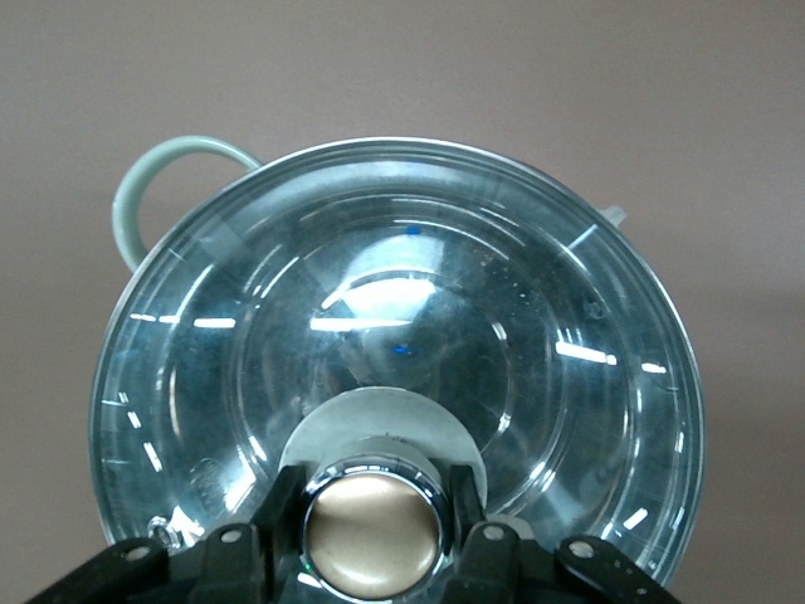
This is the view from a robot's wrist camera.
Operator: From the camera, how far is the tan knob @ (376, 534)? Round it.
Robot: Approx. 14 centimeters
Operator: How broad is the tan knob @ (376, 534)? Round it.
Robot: Approx. 4 centimeters
